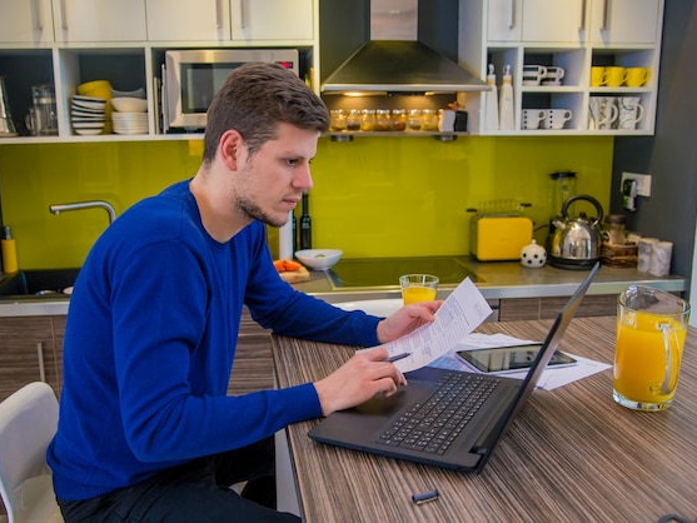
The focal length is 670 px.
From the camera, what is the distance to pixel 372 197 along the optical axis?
315 centimetres

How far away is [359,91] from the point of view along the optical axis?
281 centimetres

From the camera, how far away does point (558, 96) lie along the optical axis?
3.04 m

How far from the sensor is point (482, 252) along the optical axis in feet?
9.95

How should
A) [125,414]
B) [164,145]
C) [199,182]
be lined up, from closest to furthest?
[125,414] < [199,182] < [164,145]

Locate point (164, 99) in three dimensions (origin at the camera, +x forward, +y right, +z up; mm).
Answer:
(2606, -721, 635)

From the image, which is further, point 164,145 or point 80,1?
point 164,145

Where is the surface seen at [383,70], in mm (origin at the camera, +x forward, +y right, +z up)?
(2622, 137, 749)

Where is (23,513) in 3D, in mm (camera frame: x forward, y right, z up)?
(1394, -684, -530)

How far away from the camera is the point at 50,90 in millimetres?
2667

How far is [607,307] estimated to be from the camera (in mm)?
2685

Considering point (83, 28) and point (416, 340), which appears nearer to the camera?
point (416, 340)

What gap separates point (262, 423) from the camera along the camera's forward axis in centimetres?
112

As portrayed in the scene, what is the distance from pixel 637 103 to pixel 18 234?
2.78m

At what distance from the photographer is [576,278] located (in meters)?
2.71

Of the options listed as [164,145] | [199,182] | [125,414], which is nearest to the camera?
[125,414]

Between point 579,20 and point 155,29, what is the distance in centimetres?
169

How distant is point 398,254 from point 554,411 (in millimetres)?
2046

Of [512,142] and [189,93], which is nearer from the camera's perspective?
[189,93]

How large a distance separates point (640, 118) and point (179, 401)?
98.9 inches

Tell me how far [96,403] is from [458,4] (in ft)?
7.92

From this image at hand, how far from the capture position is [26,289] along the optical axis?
2929mm

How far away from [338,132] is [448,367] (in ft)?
5.33
